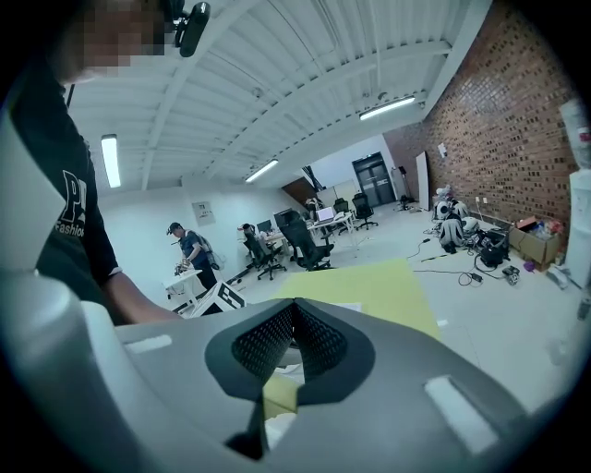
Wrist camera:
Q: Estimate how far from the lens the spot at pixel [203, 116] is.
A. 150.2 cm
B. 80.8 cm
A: A.
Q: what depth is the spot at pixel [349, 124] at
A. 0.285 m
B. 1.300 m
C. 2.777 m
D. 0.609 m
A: C.
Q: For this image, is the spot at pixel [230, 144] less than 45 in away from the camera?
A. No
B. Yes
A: A.
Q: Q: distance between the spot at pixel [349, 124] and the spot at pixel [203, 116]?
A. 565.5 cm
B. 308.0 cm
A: B.
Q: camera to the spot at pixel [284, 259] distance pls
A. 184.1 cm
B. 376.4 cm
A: B.
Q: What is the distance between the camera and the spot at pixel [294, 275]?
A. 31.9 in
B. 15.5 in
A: A.
